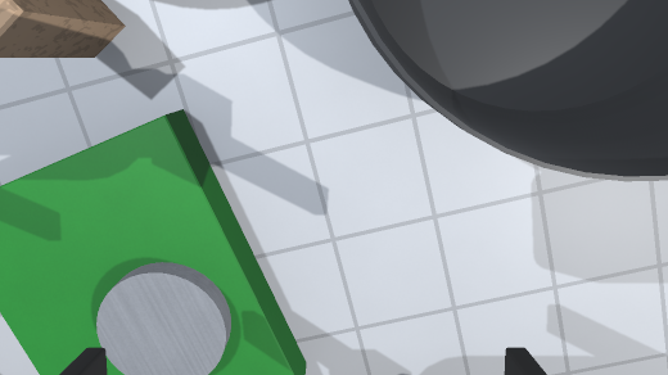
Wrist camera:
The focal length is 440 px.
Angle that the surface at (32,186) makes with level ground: 0°
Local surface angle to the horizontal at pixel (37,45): 90°
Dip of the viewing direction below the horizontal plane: 73°
